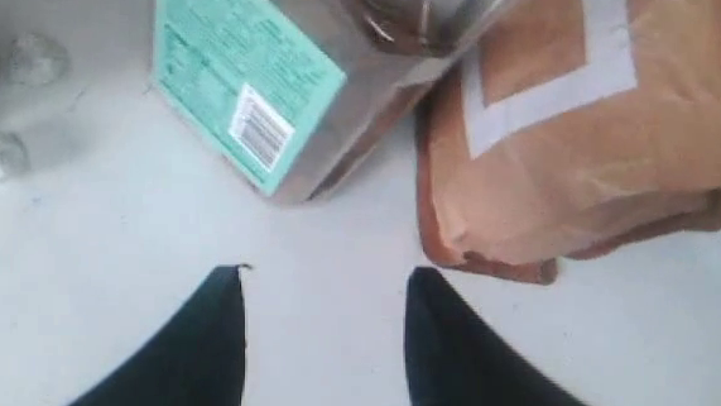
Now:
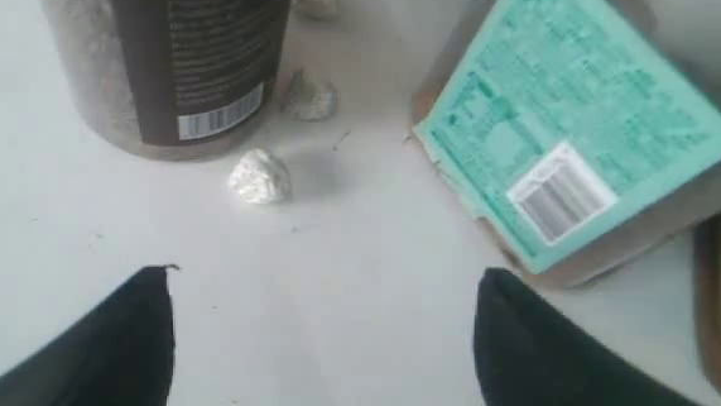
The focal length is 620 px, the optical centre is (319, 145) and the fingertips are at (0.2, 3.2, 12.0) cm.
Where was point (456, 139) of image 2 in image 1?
[180, 86]
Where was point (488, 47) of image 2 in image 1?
[168, 1]
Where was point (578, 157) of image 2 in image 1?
[259, 96]
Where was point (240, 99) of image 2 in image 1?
out of view
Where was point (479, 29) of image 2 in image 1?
out of view
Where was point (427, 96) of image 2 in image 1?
[148, 47]
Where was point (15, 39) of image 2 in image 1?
out of view
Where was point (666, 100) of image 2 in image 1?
[291, 45]
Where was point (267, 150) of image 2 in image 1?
out of view
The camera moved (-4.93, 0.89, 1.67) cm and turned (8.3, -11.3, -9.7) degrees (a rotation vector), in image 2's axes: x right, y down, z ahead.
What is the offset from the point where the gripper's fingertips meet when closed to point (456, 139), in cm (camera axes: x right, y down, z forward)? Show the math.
Match in image 1: (180, 86)
Lens distortion: small
With the camera's turn undone = (180, 86) rotated by (-8.3, 11.3, 9.7) degrees = (309, 164)
Parallax in x = 309 - 456 = -147 px
Pixels from centre = 309 - 319 = -10 px
Depth = (focal length * move right - pixels from centre * move ahead) / parallax = (620 * (-4.93) - (-10) * 1.67) / (-147) = (-3056.6 - (-16.7)) / (-147) = -3039.9 / (-147) = 20.7 cm
Right of the camera = (x - centre x) * depth / focal length = (456 - 319) * 20.7 / 620 = 4.6 cm
Down from the camera = (y - centre y) * depth / focal length = (139 - 145) * 20.7 / 620 = -0.2 cm
Offset = (right, down, depth) - fingertips = (4.6, -0.2, 20.7) - (0.2, 3.2, 12.0) = (4.4, -3.4, 8.7) cm
Between the fingers? no
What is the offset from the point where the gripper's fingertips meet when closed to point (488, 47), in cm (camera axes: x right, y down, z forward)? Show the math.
Match in image 1: (168, 1)
Lens distortion: small
With the camera's turn undone = (168, 1) rotated by (-8.3, 11.3, 9.7) degrees = (312, 83)
Parallax in x = 312 - 488 = -176 px
Pixels from centre = 312 - 319 = -7 px
Depth = (focal length * move right - pixels from centre * move ahead) / parallax = (620 * (-4.93) - (-7) * 1.67) / (-176) = (-3056.6 - (-11.69)) / (-176) = -3044.91 / (-176) = 17.3 cm
Right of the camera = (x - centre x) * depth / focal length = (488 - 319) * 17.3 / 620 = 4.7 cm
Down from the camera = (y - centre y) * depth / focal length = (47 - 145) * 17.3 / 620 = -2.7 cm
Offset = (right, down, depth) - fingertips = (4.7, -2.7, 17.3) - (0.2, 3.2, 12.0) = (4.5, -5.9, 5.3) cm
Between the fingers? no
